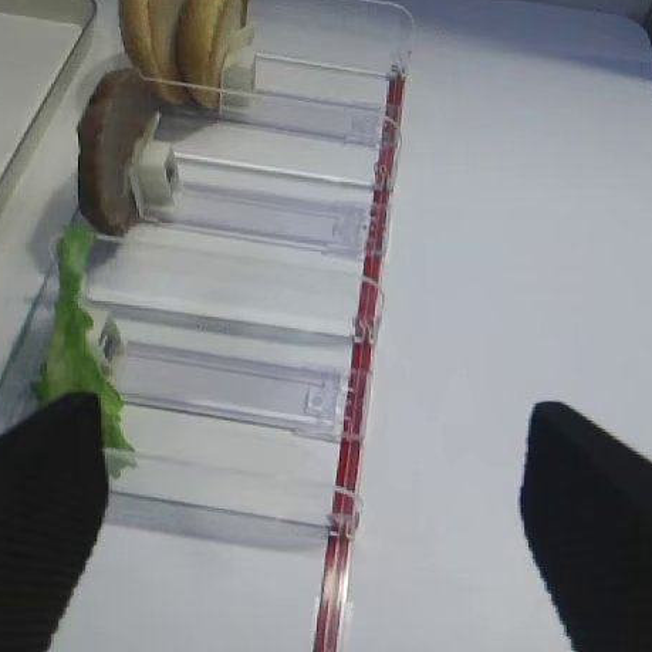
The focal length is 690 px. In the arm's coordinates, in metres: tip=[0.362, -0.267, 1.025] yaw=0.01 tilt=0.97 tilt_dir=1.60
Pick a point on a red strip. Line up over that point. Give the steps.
Red strip: pixel (354, 424)
Going straight down, the gripper lands at: (332, 629)
Gap right in the image ≈ 0.012 m
Gap up in the image ≈ 0.097 m
Image right, in the arm's axes = (cos(yaw), sin(yaw)) = (cos(0.01), sin(0.01)) = (1.000, 0.010)
Image up, in the arm's axes = (-sin(yaw), cos(yaw)) = (-0.010, 1.000)
Move = gap right · image right + gap up · image up = 0.012 · (1.000, 0.010) + 0.097 · (-0.010, 1.000) = (0.011, 0.097) m
New position = tip + move = (0.362, -0.267) + (0.011, 0.097) = (0.373, -0.170) m
Distance to move = √(0.011² + 0.097²) = 0.098 m
Lined up before the move (within 0.02 m)? 0.098 ≥ 0.02, so no
